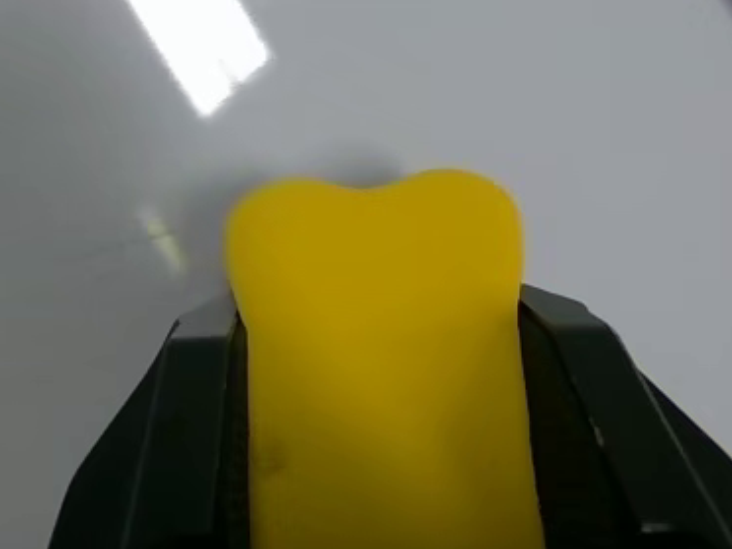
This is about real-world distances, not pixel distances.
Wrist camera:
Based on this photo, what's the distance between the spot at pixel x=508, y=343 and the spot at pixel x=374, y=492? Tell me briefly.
roughly 22 mm
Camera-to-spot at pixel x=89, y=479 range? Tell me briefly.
The spot at pixel x=89, y=479 sits about 65 mm away.
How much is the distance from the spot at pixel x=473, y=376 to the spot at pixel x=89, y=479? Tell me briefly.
About 41 mm, straight-line.
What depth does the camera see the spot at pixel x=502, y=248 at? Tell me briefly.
Its depth is about 92 mm.
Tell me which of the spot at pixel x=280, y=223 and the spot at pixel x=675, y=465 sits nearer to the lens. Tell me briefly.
The spot at pixel x=675, y=465, it seems.
